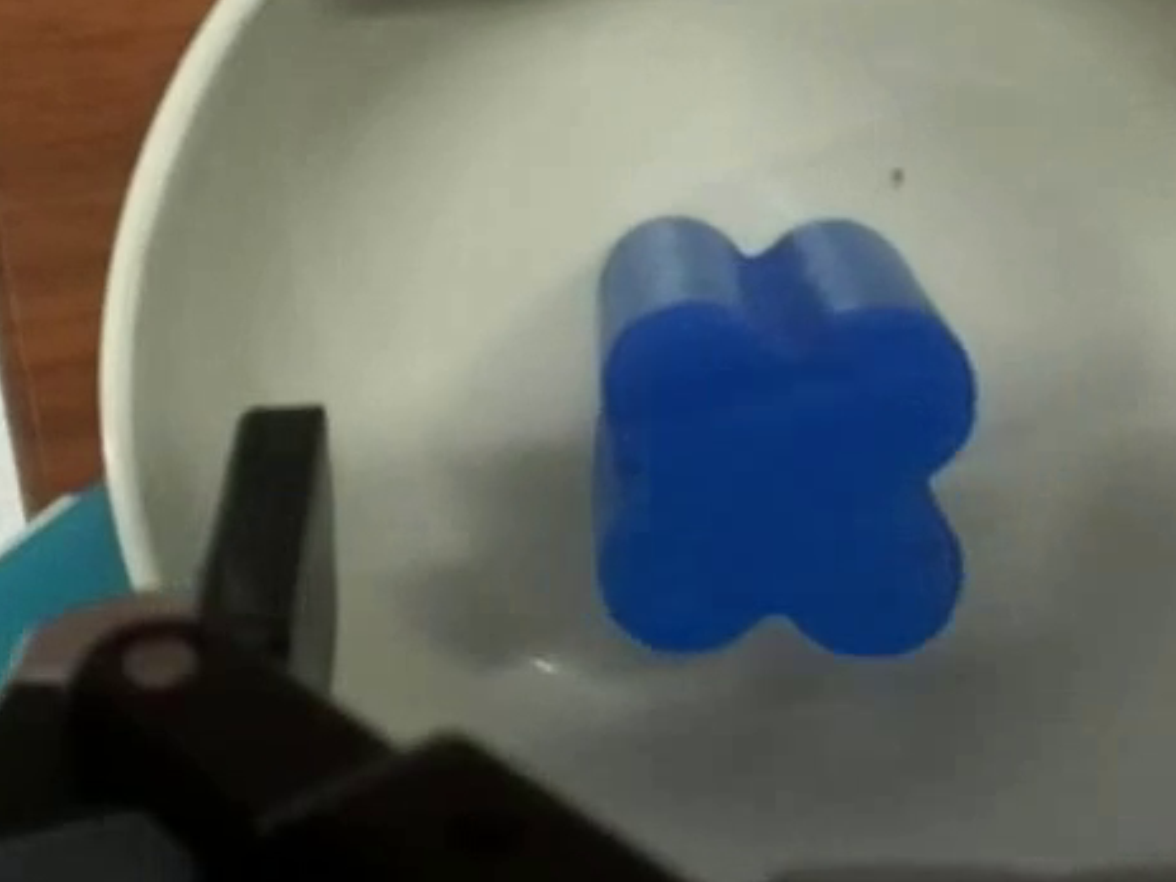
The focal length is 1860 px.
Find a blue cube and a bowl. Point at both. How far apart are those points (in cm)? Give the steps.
Blue cube: pixel (781, 472), depth ≈ 18.2 cm
Bowl: pixel (462, 140), depth ≈ 21.5 cm
Offset across the image ≈ 4.8 cm
Depth offset = 21.5 − 18.2 = 3.3 cm
Distance = √(offset across the image² + depth offset²) = √(4.8² + 3.3²) = 5.8 cm
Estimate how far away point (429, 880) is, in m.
0.090
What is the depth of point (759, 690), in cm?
21.7
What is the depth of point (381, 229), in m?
0.212
